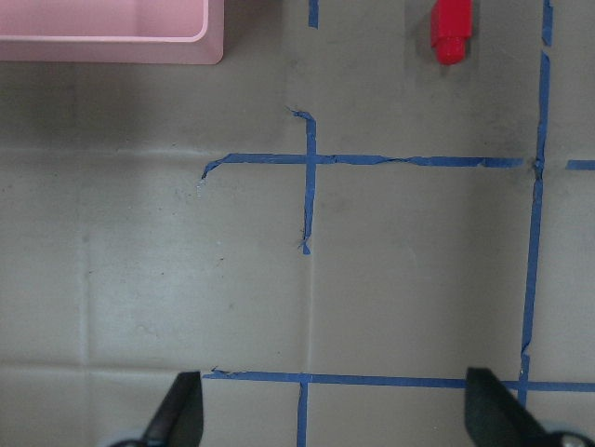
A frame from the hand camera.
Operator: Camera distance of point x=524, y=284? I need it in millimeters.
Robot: 464 millimeters.
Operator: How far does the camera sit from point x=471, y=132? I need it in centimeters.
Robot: Point x=471, y=132 sits about 45.2 centimeters away.
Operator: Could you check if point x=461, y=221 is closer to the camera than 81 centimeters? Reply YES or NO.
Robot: YES
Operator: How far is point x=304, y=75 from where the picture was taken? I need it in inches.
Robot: Maybe 17.8 inches.
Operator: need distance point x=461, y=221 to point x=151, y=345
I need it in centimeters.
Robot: About 36.8 centimeters.
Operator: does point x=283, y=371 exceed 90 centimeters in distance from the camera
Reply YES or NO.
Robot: NO
